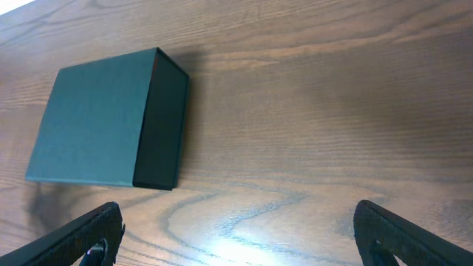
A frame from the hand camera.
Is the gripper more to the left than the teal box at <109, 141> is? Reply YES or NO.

NO

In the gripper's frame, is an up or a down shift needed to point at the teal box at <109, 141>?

The gripper should go down.

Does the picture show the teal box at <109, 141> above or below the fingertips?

The teal box at <109, 141> appears above the fingertips in the picture.

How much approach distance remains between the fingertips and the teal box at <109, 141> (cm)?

19.0 cm or so.

